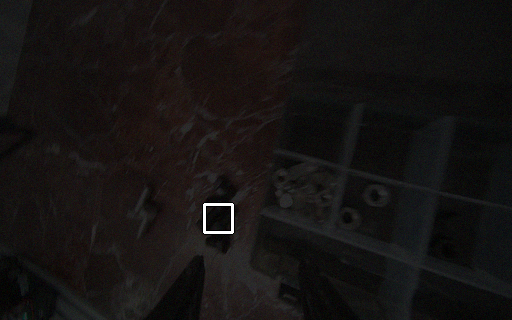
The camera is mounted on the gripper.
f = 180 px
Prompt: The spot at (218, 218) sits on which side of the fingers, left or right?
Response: Left for the spot at (218, 218).

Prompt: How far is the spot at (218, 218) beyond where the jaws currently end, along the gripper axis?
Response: 5.4 in more.

